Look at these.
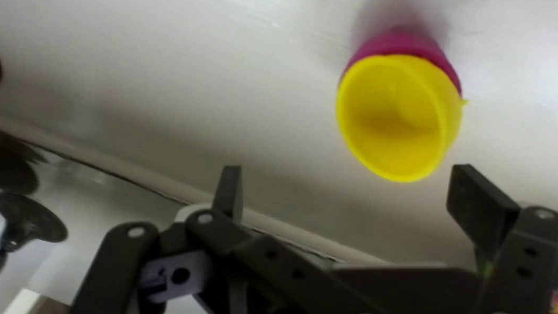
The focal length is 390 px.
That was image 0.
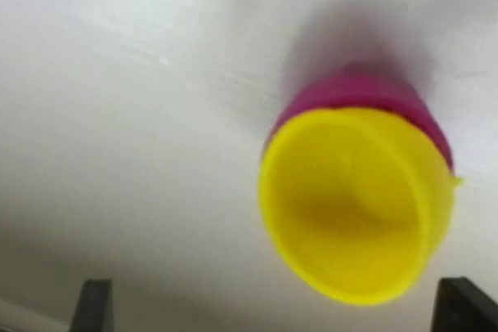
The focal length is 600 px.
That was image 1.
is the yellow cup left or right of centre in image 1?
right

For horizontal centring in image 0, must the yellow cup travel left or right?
left

